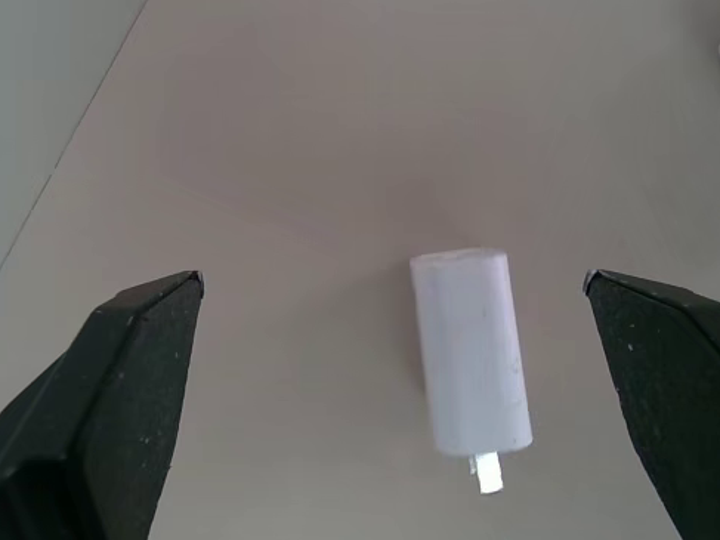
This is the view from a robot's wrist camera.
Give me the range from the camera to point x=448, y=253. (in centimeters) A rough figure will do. About 16 centimeters.
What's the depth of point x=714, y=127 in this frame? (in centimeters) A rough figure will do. About 16 centimeters.
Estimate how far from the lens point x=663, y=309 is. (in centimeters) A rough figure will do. About 8 centimeters.
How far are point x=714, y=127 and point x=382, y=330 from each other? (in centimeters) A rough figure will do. About 11 centimeters.
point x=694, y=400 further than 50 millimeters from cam Yes.
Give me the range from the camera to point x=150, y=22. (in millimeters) About 184 millimeters.
